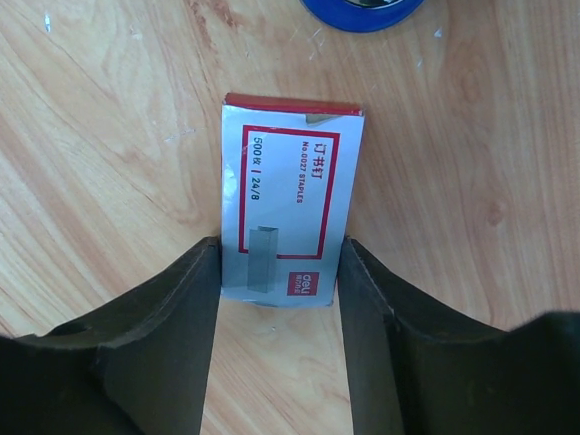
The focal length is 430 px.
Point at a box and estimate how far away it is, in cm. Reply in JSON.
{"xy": [292, 138], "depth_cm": 11.8}
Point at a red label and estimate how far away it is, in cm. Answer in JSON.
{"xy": [301, 278], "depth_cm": 14.0}
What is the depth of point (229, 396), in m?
0.194
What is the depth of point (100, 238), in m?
0.152
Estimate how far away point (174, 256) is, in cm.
15.5
